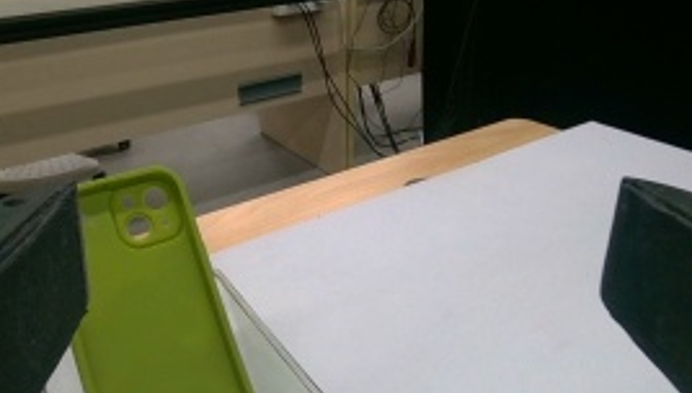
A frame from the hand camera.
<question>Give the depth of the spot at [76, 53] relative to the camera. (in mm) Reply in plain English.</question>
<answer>The camera is separated from the spot at [76, 53] by 1264mm.</answer>
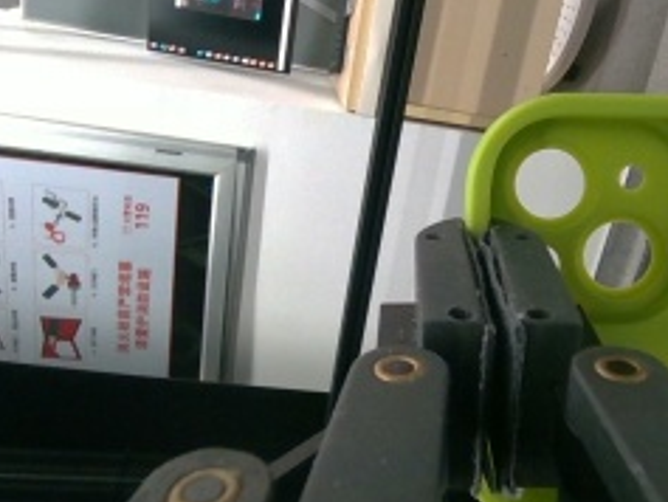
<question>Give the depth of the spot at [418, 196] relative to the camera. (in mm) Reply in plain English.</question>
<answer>The camera is separated from the spot at [418, 196] by 1344mm.</answer>
